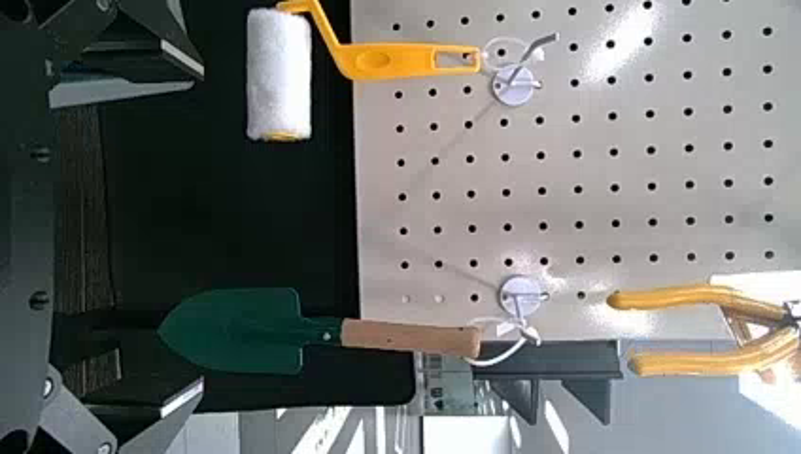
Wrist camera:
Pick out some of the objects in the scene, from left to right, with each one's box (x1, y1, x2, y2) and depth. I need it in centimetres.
1. green garden trowel: [159, 288, 480, 375], 27.0 cm
2. yellow paint roller: [247, 0, 480, 142], 26.1 cm
3. white pegboard: [351, 0, 801, 339], 32.3 cm

